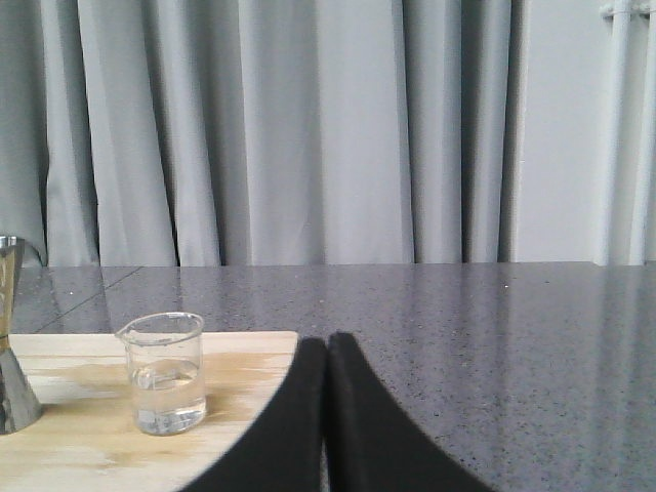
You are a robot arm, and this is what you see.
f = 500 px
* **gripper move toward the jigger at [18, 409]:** left by 0.19 m, down by 0.14 m and forward by 0.16 m
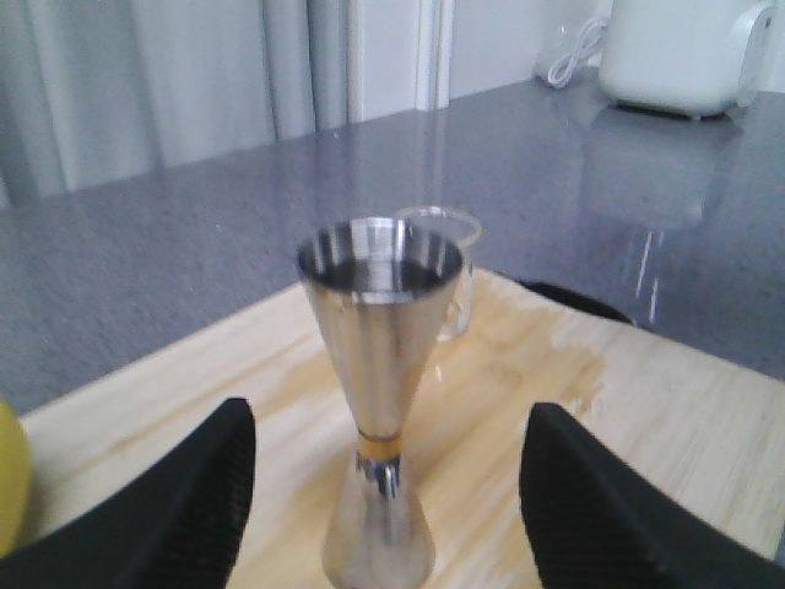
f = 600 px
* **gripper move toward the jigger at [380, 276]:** left by 0.00 m, up by 0.00 m and forward by 0.08 m
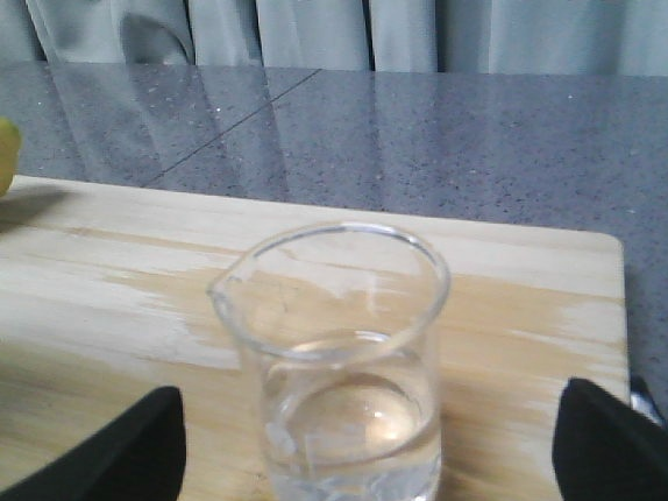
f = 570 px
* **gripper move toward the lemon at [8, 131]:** left by 0.18 m, up by 0.03 m and forward by 0.19 m
